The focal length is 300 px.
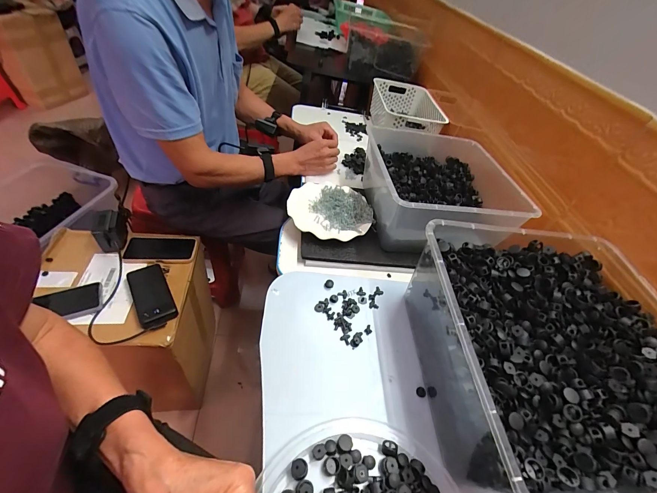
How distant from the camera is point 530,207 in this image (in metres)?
0.590

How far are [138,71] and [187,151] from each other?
0.145m

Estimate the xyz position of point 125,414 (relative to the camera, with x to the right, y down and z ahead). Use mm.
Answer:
(-173, 143, 254)

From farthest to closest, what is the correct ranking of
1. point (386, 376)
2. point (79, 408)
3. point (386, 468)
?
1. point (386, 376)
2. point (386, 468)
3. point (79, 408)

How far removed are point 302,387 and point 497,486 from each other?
0.213 metres

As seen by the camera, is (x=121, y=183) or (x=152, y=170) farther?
(x=121, y=183)

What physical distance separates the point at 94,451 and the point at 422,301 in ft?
1.368

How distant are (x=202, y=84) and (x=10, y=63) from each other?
6.130 feet

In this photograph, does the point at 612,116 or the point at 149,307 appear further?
the point at 149,307

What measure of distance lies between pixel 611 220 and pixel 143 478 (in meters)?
0.652

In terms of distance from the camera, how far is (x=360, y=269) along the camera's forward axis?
1.954 ft

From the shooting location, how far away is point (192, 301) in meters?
0.767

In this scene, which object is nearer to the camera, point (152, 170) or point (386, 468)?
point (386, 468)

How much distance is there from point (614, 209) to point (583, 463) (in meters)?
0.358

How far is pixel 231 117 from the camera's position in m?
0.719

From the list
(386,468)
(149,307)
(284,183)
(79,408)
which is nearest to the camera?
(79,408)

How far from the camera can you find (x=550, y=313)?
0.393 metres

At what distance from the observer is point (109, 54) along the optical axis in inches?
18.83

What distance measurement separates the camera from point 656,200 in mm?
395

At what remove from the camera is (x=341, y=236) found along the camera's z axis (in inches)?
24.03

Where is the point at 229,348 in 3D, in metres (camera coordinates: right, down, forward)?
(-0.350, 0.360, 1.058)

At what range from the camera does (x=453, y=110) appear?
1200 millimetres

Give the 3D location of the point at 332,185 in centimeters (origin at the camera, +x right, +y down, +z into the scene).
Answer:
(0.9, -14.5, 70.6)
